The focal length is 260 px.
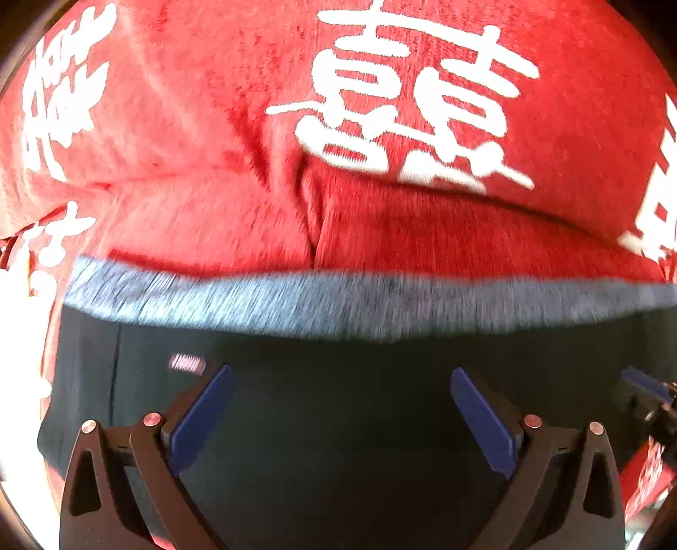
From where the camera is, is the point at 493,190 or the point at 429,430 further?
the point at 493,190

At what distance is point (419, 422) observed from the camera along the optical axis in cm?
11.0

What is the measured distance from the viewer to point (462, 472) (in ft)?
0.315

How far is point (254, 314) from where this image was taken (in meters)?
0.133

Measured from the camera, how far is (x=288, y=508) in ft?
0.296

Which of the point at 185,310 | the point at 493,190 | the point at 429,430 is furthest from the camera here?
the point at 493,190

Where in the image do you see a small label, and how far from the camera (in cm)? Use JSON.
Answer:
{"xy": [186, 363], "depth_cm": 11.9}

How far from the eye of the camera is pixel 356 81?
12.0 cm

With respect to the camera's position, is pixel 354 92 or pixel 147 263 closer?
pixel 354 92

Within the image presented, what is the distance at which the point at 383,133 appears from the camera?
137 mm

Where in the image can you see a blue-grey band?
(360, 303)

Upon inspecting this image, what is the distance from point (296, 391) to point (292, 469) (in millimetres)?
40

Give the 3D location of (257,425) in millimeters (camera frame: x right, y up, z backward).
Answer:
(-40, -66, -109)

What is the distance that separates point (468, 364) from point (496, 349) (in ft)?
0.069

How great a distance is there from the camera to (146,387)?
0.112m

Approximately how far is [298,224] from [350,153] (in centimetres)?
5.9

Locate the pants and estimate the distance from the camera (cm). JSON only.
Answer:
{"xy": [339, 402], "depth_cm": 11.5}

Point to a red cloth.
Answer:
(212, 127)

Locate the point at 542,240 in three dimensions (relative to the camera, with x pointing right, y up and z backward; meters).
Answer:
(0.161, 0.038, -0.160)

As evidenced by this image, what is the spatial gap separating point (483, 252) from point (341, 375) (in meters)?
0.121

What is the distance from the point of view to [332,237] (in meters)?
0.163
